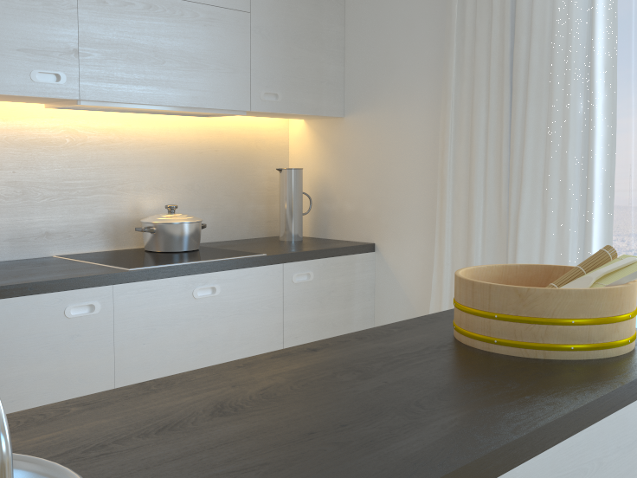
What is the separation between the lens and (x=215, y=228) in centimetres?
368

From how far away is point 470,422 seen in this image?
3.68ft

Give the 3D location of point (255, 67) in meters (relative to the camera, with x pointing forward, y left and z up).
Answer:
(3.28, 0.27, 0.74)

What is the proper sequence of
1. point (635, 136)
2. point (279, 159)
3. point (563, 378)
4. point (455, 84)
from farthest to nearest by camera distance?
1. point (279, 159)
2. point (455, 84)
3. point (635, 136)
4. point (563, 378)

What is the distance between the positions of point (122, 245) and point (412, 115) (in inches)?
55.2

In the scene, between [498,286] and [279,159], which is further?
[279,159]

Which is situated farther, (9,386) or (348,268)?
(348,268)

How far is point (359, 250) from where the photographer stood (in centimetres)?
355

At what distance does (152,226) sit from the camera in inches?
126

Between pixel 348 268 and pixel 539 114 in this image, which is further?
pixel 348 268

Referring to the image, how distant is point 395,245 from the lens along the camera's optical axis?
3.55 meters

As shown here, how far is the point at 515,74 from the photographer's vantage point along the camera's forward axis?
9.68 feet

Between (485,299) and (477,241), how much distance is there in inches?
63.5

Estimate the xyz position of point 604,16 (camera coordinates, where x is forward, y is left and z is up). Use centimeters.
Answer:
(275, -104, 81)

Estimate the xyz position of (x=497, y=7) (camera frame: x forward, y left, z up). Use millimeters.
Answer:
(3019, -709, 919)

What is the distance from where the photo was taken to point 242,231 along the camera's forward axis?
3.81m

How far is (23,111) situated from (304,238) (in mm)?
1480

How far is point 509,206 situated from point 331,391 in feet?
6.28

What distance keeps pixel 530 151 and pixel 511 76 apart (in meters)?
0.32

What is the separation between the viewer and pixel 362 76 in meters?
3.61

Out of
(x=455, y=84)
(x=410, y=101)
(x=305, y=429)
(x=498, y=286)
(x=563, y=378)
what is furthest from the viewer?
(x=410, y=101)

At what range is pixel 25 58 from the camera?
2.56m

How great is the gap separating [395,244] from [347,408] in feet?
7.85
